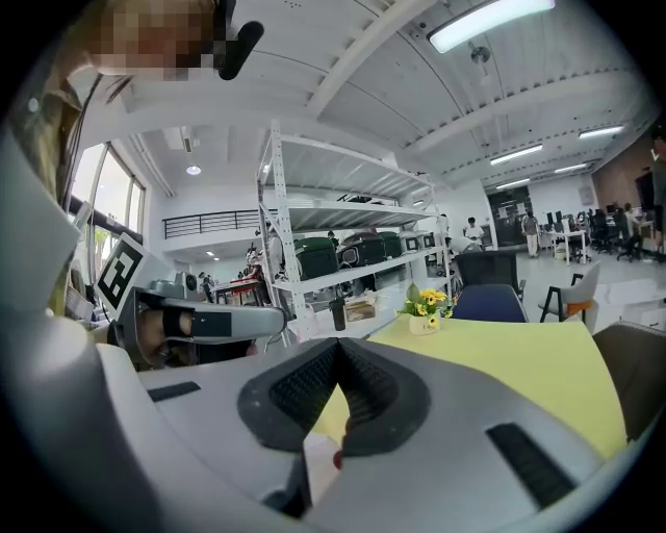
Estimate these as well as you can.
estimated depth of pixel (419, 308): 54 centimetres.
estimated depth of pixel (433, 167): 319 centimetres.
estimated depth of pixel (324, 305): 323 centimetres.
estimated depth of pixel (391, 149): 228 centimetres.
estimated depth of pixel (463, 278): 114 centimetres.
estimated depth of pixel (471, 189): 383 centimetres.
